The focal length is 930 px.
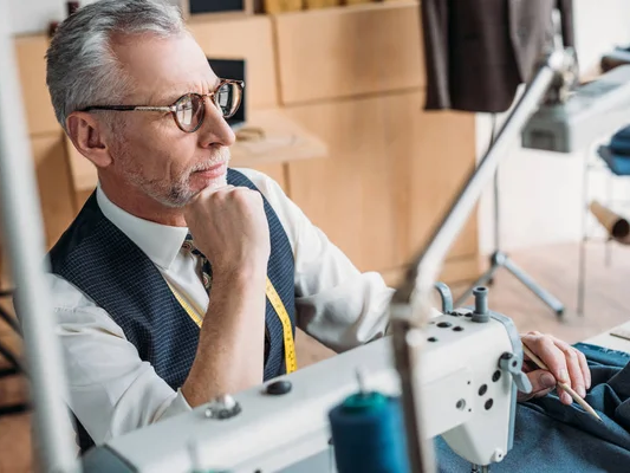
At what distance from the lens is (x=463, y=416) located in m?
1.14

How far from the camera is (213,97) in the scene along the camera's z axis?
152cm

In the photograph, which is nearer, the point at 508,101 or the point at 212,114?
the point at 212,114

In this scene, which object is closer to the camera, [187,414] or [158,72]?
[187,414]

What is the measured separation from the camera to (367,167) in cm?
383

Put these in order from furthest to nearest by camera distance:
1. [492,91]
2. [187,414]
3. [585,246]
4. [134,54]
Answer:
1. [585,246]
2. [492,91]
3. [134,54]
4. [187,414]

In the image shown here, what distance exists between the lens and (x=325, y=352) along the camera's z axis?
3.50m

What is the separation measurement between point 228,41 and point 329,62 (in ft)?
1.34

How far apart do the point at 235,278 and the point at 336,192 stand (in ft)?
8.05

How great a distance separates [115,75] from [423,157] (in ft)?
8.24

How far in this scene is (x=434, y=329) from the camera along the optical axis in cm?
117

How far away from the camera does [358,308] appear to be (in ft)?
5.51

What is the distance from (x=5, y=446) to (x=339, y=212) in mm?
1568

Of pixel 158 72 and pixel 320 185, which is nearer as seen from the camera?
pixel 158 72

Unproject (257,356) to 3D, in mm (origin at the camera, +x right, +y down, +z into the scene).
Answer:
(-82, 170, 1320)

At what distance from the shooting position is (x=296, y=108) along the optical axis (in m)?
3.64

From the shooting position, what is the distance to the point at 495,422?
119 centimetres

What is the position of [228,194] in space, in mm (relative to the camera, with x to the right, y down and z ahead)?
(-132, -64, 1424)

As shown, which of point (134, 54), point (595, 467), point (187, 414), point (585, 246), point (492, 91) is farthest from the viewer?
point (585, 246)

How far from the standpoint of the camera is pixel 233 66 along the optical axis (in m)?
3.06

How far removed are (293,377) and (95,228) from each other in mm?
594

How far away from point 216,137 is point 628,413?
29.7 inches

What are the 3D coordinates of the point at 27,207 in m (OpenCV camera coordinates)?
(-0.16, -0.02, 0.52)
